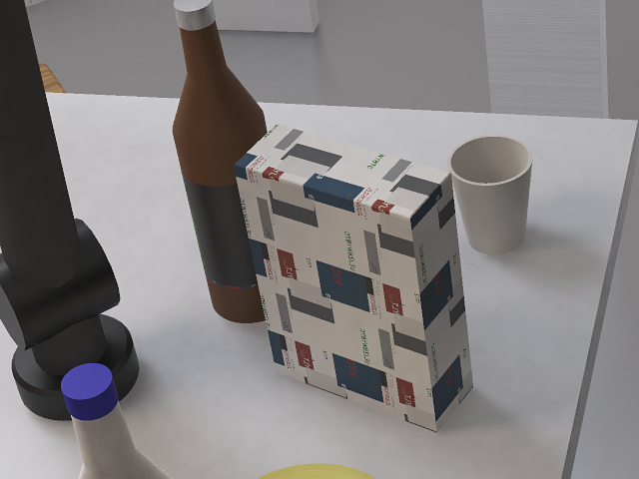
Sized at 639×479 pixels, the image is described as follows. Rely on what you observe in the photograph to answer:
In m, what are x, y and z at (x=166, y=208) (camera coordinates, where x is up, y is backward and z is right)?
(0.030, -1.569, -0.146)

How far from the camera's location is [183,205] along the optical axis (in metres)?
1.569

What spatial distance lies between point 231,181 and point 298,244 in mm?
109

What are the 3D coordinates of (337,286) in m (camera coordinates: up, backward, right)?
(-0.036, -1.251, 0.014)

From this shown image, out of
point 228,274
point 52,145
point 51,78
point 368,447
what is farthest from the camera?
point 51,78

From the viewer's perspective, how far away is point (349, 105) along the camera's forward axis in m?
3.313

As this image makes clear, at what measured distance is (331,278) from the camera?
1249 millimetres

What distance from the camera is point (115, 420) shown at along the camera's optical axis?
3.128ft

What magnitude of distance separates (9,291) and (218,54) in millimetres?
246

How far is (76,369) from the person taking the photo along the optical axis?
0.953m

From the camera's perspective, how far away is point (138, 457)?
984 mm

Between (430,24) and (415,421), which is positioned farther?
(430,24)

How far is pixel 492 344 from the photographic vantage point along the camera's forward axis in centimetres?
136.2

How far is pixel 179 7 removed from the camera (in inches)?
49.61

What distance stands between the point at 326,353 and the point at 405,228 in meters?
0.185

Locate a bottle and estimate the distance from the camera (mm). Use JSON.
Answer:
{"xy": [210, 158], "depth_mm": 1313}

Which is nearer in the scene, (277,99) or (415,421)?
(415,421)

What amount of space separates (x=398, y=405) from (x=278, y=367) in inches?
4.70
